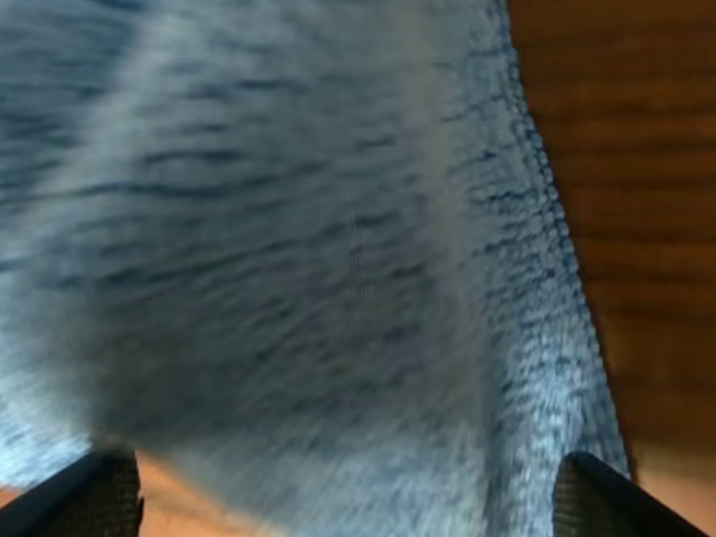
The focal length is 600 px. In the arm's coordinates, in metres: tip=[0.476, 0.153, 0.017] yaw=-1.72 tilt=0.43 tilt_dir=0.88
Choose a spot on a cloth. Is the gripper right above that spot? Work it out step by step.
Cloth: at (161, 215)
Where the gripper would land: (393, 425)
Offset right in the image ≈ -0.049 m
Offset up in the image ≈ 0.039 m
Image right, in the arm's axes = (cos(yaw), sin(yaw)) = (cos(-1.72), sin(-1.72)) = (-0.149, -0.989)
Image up, in the arm's axes = (-sin(yaw), cos(yaw)) = (0.989, -0.149)
Move = offset right × image right + offset up × image up = -0.049 × (-0.149, -0.989) + 0.039 × (0.989, -0.149) = (0.046, 0.043) m
Goal = tip + move = (0.476, 0.153) + (0.046, 0.043) = (0.522, 0.196) m
Length of the move = √(0.046² + 0.043²) = 0.063 m
Lined up (within 0.02 m)? 0.063 ≥ 0.02, so no
